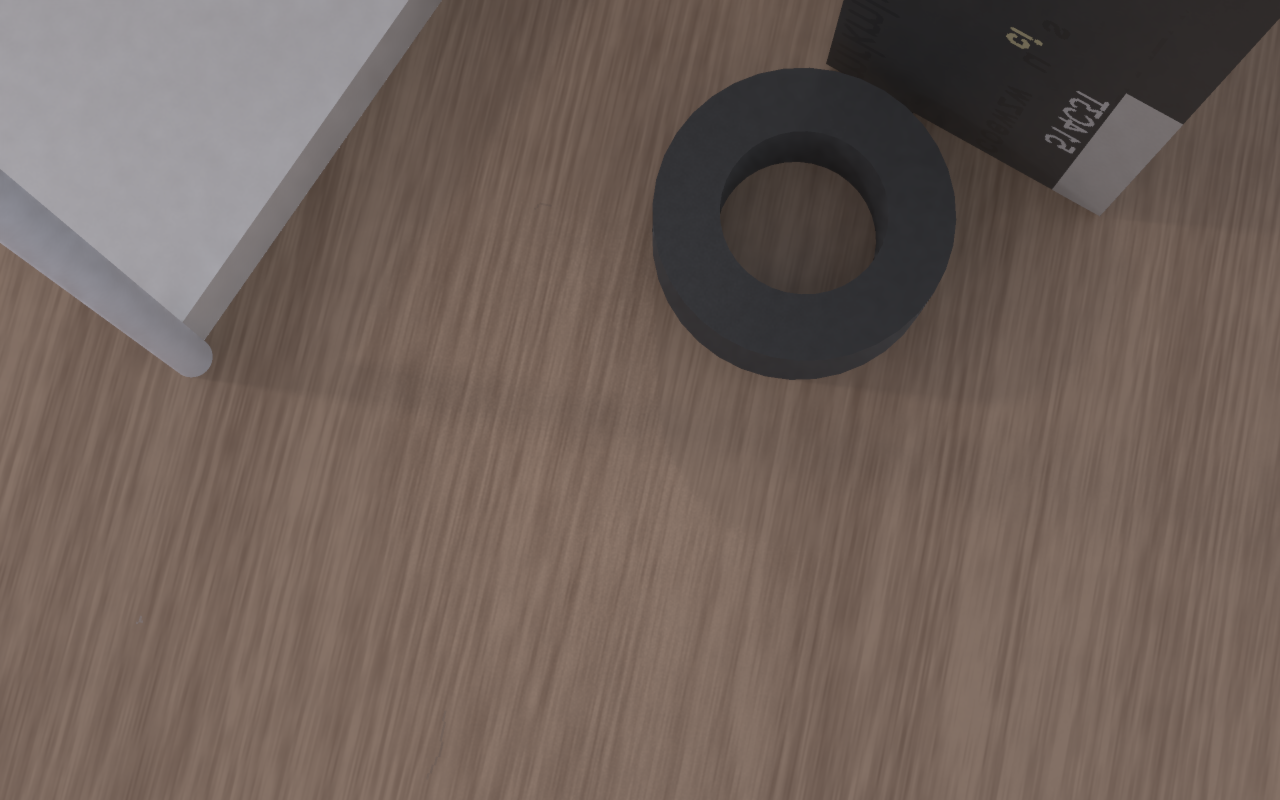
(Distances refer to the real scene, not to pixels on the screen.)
Prompt: distance between point (110, 286) and point (469, 540)?
Response: 3.6 inches.

Prompt: Quick one: depth of point (110, 286)?
Response: 11.1 inches.

Prompt: camera to point (177, 299) distance pls
Response: 13.1 inches.

